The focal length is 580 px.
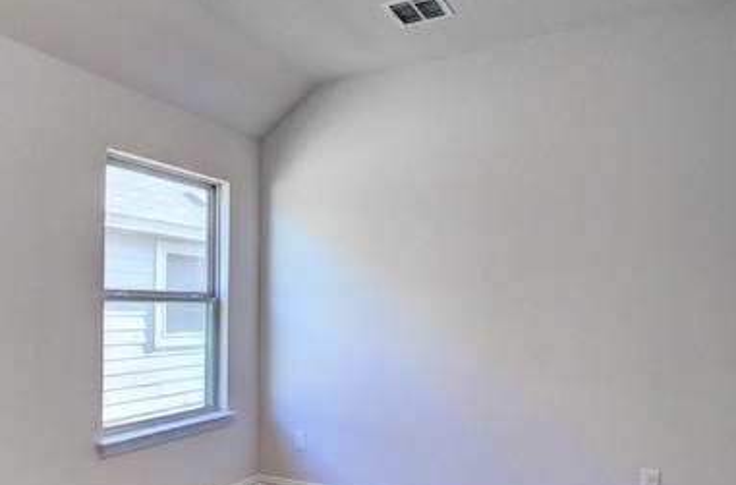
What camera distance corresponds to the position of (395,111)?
3.37 m

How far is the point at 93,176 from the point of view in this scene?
9.14 feet

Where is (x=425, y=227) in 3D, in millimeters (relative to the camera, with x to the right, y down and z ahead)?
(322, -76, 3202)

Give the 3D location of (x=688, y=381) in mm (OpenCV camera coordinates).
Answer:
(1431, 620, 2476)

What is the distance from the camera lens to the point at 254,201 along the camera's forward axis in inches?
147

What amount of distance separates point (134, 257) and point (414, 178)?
59.8 inches

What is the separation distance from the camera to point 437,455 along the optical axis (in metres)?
3.03

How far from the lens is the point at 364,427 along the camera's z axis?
3.26m

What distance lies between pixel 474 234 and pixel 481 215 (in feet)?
0.35

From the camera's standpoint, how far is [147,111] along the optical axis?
10.1 ft

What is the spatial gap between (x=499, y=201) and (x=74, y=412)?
2.24 meters

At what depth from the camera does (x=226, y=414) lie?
3374 millimetres

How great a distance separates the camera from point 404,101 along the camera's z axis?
3346mm

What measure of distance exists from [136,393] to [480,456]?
1795 mm

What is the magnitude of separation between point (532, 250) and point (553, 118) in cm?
65

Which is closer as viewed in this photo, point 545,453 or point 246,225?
point 545,453

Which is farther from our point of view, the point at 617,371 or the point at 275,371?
the point at 275,371

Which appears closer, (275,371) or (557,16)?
(557,16)

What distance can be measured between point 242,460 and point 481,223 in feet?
6.65

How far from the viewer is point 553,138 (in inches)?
114

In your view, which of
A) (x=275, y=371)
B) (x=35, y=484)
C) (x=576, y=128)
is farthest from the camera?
(x=275, y=371)

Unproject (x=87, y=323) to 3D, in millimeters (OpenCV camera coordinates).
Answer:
(-1260, 375, 2689)

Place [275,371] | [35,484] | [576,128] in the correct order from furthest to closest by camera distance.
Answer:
[275,371], [576,128], [35,484]
